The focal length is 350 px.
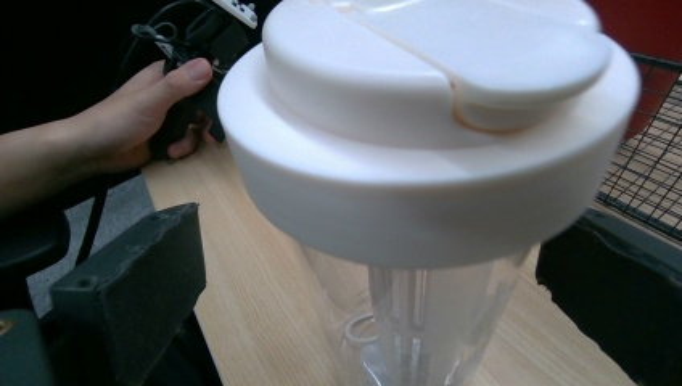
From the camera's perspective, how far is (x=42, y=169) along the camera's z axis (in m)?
0.308

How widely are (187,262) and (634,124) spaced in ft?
1.068

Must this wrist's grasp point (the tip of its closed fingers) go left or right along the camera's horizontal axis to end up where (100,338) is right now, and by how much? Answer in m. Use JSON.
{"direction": "left", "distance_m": 0.047}

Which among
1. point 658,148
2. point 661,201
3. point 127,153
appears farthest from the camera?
point 127,153

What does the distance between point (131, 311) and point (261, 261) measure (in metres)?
0.196

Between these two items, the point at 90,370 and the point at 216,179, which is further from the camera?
the point at 216,179

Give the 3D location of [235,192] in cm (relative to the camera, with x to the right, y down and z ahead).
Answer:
(-9.4, 0.0, 31.5)

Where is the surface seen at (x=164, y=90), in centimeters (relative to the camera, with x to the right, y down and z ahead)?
(-14.6, -8.5, 29.0)

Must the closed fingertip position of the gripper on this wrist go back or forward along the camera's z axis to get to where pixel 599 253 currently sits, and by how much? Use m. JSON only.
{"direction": "back", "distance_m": 0.043}

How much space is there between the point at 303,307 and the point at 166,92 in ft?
0.690

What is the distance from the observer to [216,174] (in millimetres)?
338

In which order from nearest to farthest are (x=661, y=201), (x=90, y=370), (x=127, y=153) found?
(x=90, y=370)
(x=661, y=201)
(x=127, y=153)

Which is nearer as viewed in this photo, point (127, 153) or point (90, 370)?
point (90, 370)

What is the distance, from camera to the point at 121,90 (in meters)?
0.314

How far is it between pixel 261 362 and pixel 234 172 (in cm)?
18.9

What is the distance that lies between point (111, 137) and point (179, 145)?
0.060m

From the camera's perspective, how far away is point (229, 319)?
0.731ft

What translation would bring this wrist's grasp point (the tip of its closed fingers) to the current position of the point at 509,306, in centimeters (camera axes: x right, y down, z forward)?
(9.0, 6.0, 9.2)

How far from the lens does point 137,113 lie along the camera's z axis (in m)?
0.303

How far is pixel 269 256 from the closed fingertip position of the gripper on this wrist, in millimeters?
161

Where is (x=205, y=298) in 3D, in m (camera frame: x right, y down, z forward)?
(-0.092, 0.072, 0.237)

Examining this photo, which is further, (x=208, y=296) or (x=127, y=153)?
(x=127, y=153)

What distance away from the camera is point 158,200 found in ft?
1.057

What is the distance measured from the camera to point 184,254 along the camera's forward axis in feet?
0.250

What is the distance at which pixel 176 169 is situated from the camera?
0.353 metres

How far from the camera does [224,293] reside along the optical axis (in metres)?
0.237
